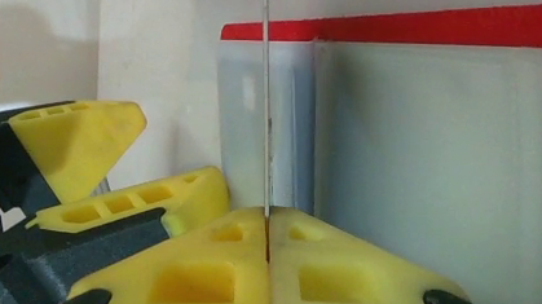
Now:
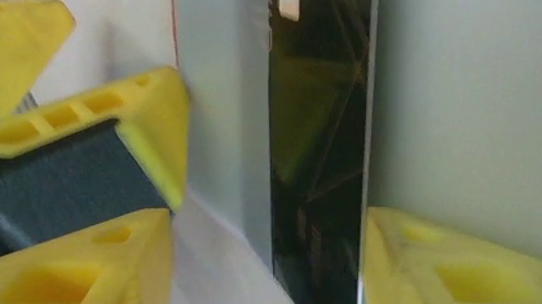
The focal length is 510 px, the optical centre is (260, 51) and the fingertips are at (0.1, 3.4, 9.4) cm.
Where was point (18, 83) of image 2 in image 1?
[93, 172]
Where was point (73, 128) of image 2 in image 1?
[127, 213]
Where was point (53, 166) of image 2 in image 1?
[107, 244]
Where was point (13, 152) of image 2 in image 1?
[77, 228]
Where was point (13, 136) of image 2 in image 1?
[79, 216]
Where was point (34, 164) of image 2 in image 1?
[92, 241]
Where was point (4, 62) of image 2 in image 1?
[84, 154]
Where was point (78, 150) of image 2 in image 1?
[128, 233]
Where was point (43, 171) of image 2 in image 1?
[98, 247]
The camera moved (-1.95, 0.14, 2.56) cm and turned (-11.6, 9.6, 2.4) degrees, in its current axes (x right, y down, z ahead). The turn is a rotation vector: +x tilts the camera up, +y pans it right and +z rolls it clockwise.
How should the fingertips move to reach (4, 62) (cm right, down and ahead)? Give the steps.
Same point in image 1: (84, 154)
Lens distortion: small, but there's too little parallax to triangulate reliably
Estimated depth ≈ 22.0 cm
Right of the camera = (x − centre x) × depth / focal length = (4 − 260) × 22.0 / 510 = -11.0 cm
Down from the camera = (y − centre y) × depth / focal length = (62 − 51) × 22.0 / 510 = 0.5 cm
From the fingertips = (right, down, depth) − fingertips = (-11.0, 0.5, 22.0) − (0.1, 3.4, 9.4) = (-11.1, -2.9, 12.6) cm
Between the fingers? no
